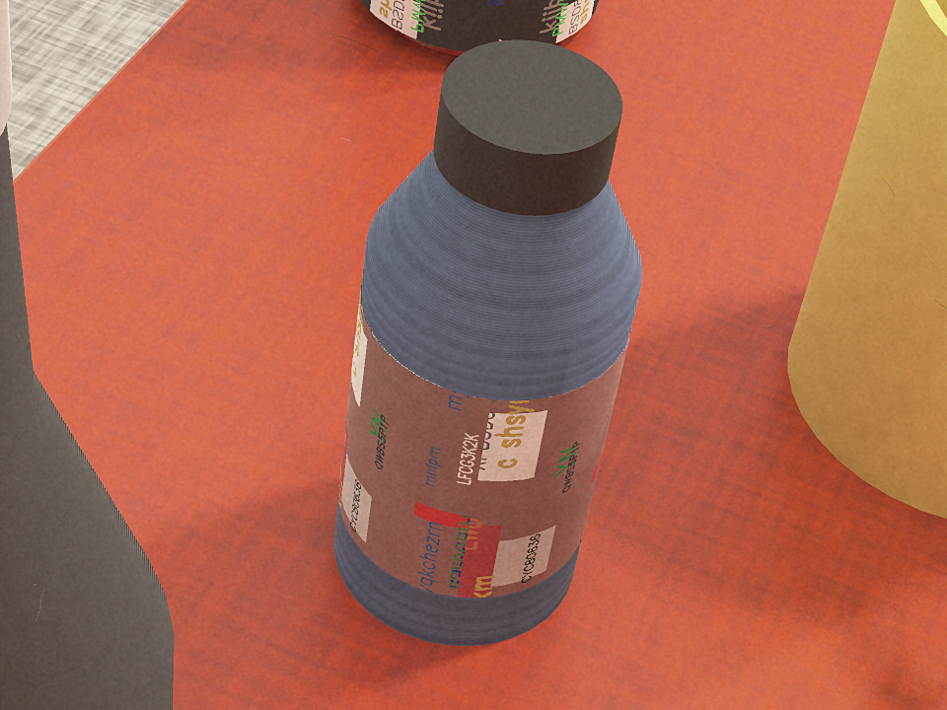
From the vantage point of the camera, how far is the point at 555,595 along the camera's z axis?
419 millimetres

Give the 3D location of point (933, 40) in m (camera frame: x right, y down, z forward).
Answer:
(0.085, -0.058, 0.396)

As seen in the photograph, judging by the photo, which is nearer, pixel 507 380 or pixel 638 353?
pixel 507 380

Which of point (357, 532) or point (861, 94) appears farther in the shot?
point (861, 94)

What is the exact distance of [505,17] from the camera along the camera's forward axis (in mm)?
533

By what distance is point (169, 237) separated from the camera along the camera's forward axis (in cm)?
48.7

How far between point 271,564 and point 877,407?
0.129 meters

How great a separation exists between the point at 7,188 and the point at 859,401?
0.957 feet

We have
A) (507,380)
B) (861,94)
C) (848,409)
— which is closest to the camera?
(507,380)

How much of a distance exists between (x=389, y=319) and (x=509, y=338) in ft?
0.074

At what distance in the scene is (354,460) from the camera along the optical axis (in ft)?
1.309

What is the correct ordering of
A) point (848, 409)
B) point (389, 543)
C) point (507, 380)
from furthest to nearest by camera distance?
point (848, 409)
point (389, 543)
point (507, 380)

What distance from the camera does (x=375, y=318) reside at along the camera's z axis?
371 millimetres

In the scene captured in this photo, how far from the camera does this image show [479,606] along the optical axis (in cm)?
40.6

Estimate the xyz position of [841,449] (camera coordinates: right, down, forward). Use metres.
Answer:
(0.079, 0.020, 0.460)

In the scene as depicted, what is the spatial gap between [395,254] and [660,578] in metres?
0.106

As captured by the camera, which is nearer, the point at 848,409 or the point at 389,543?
the point at 389,543

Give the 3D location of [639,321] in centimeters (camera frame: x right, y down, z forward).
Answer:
(3.8, -0.7, 48.6)

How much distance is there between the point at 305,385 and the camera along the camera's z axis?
45.9 cm

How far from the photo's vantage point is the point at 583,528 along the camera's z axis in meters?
0.415

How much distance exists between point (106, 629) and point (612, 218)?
0.543 feet

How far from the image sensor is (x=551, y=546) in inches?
15.84

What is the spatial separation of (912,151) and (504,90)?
9.9 cm
